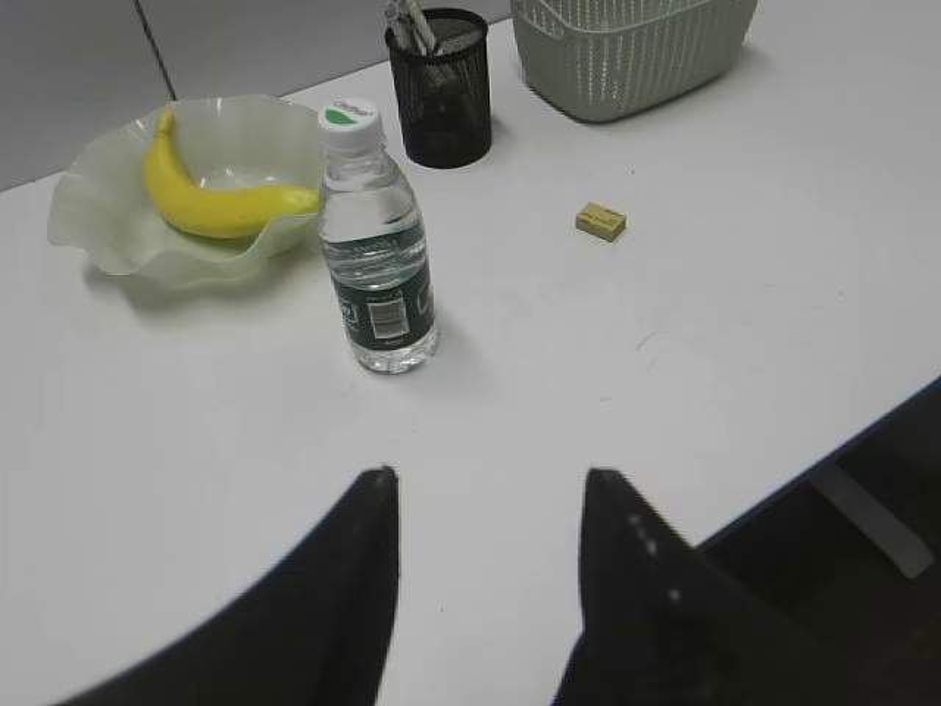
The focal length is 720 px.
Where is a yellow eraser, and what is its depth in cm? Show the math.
Location: (596, 219)
Endpoints: (580, 213), (622, 230)
Span in pixels = √((622 − 580)² + (230 − 213)²) = 45 px
Physical span ≈ 3.4 cm
Distance from the camera = focal length × physical span / span in pixels = 720 × 3.4 / 45 = 54.4 cm
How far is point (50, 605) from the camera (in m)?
0.365
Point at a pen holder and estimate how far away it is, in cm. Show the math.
Location: (443, 88)
Endpoints: (396, 90), (489, 86)
Span in pixels = √((489 − 396)² + (90 − 86)²) = 93 px
Physical span ≈ 7.3 cm
Distance from the camera = focal length × physical span / span in pixels = 720 × 7.3 / 93 = 56.5 cm
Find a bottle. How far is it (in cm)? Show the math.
Location: (371, 216)
Endpoints: (321, 244), (422, 227)
Span in pixels = √((422 − 321)² + (244 − 227)²) = 102 px
Physical span ≈ 5.4 cm
Distance from the camera = focal length × physical span / span in pixels = 720 × 5.4 / 102 = 38.1 cm
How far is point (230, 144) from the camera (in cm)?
60.3
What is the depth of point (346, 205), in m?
0.360
